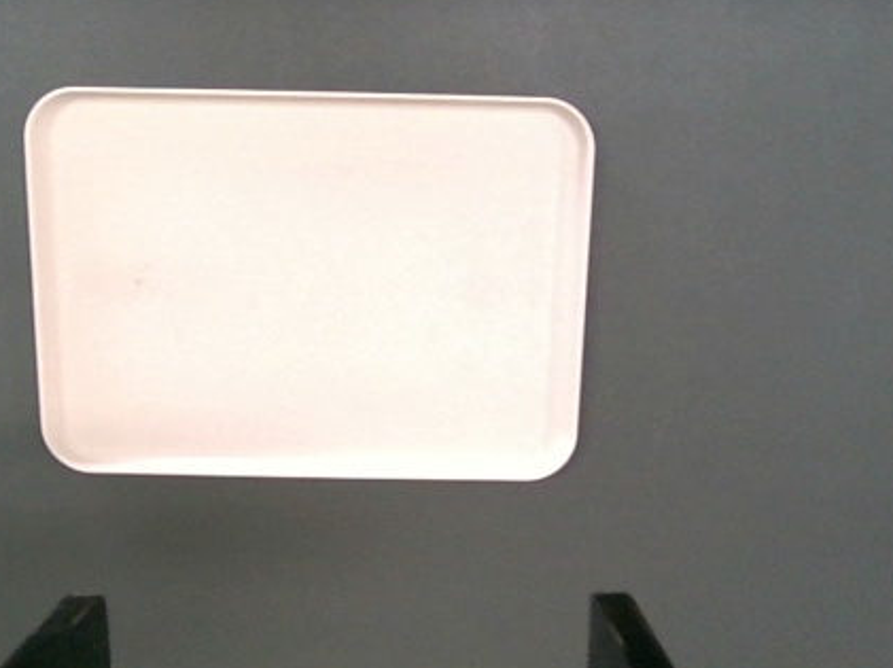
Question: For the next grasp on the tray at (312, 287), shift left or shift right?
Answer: Left.

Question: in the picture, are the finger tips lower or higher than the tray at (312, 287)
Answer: Lower.

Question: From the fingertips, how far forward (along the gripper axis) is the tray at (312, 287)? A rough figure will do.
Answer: 0.41 m.

